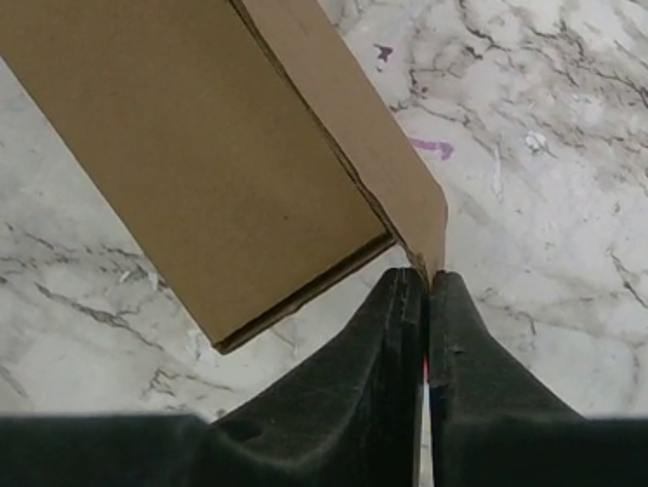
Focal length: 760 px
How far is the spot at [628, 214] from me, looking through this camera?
26.1 centimetres.
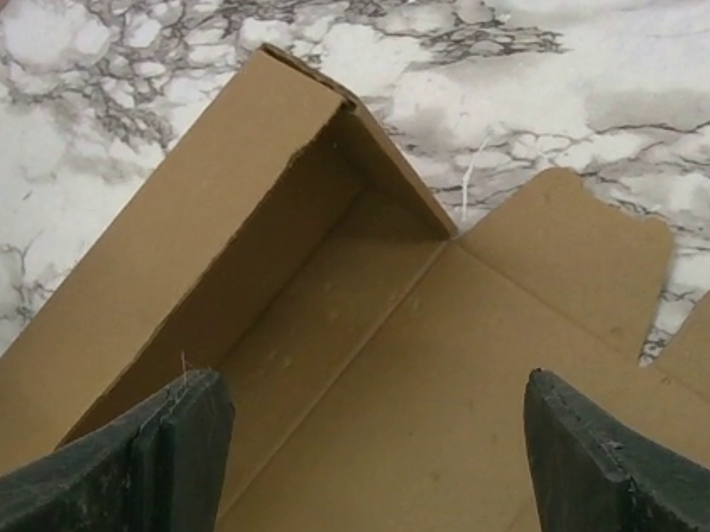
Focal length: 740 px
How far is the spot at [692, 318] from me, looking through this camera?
24.3 centimetres.
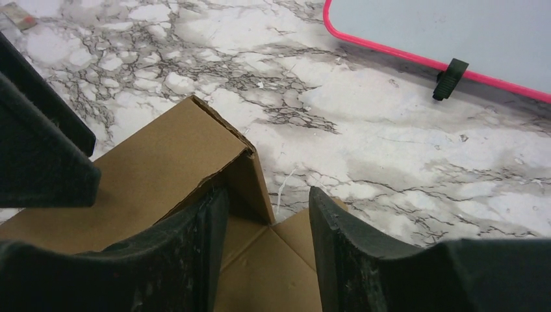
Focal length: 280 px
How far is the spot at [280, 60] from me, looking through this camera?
29.4 centimetres.
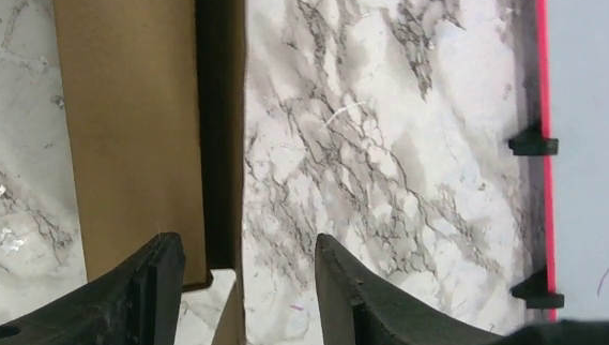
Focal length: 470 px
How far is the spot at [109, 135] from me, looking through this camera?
16.8 centimetres.
